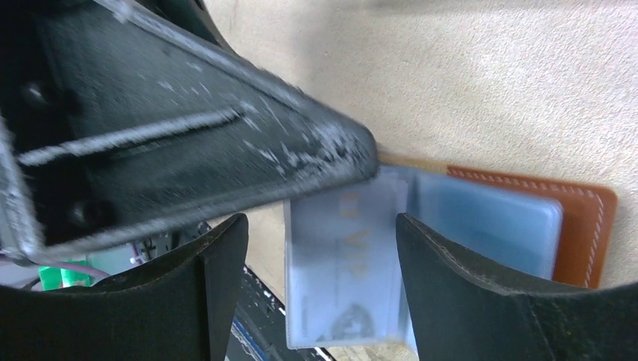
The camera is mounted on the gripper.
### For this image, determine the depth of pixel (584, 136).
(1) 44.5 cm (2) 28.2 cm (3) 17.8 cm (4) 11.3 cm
(4)

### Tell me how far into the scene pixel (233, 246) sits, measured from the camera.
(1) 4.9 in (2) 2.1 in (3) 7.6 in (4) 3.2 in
(1)

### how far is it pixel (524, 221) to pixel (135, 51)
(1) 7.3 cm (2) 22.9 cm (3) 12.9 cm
(3)

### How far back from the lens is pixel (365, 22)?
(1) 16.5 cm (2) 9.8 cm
(1)

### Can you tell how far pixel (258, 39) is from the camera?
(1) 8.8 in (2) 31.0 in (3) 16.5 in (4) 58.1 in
(1)

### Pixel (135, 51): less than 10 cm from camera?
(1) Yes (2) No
(1)

